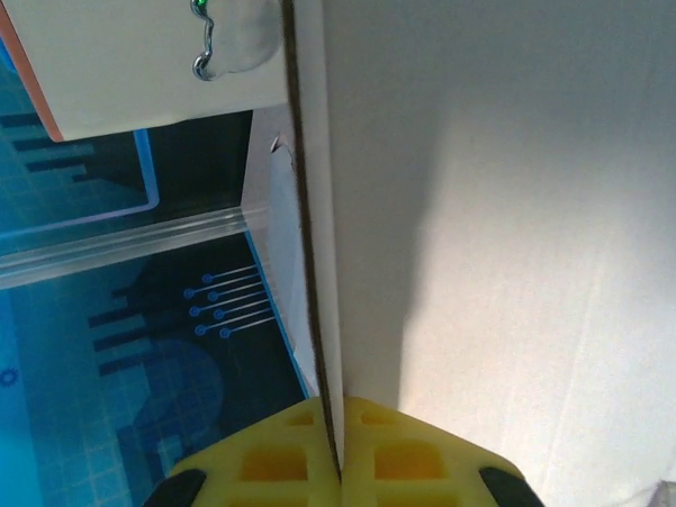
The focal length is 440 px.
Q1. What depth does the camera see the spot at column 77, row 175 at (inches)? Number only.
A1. 24.5

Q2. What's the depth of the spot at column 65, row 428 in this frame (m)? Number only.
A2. 0.667

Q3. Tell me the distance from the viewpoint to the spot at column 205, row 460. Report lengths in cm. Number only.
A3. 6.5

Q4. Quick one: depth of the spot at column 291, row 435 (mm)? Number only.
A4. 73

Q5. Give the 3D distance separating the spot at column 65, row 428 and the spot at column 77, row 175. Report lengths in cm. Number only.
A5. 38.7

